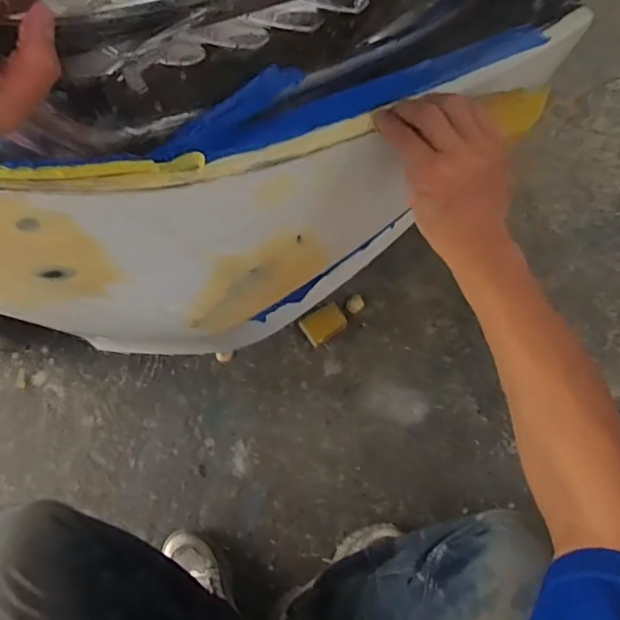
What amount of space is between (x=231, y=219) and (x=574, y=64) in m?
1.063

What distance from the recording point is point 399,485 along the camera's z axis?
0.916 m

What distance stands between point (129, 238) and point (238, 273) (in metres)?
0.097

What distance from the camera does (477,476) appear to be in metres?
0.917

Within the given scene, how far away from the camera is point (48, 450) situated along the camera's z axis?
91.3 centimetres

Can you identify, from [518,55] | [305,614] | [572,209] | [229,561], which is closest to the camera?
[518,55]

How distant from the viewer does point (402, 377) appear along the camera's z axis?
1.000 meters

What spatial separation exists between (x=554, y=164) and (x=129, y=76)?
3.368 feet

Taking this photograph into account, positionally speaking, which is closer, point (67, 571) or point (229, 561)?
point (67, 571)

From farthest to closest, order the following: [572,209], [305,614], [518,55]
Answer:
[572,209], [305,614], [518,55]

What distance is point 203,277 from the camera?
462 millimetres

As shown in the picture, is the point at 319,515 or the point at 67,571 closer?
the point at 67,571

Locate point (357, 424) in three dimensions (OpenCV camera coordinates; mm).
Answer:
(86, 208, 940)

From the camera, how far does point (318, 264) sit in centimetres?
53.2

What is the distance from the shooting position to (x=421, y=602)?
54.0cm

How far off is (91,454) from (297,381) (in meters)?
0.381

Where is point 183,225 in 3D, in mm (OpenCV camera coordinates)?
(-100, -67, 416)

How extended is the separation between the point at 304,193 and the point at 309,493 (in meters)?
0.624

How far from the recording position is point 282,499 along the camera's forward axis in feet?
2.961

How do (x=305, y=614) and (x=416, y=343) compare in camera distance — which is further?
(x=416, y=343)

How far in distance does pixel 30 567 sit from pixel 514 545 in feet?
1.533

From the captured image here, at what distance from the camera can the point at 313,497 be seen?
2.966 feet

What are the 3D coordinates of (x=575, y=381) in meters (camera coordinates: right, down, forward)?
(0.180, 0.048, 0.346)
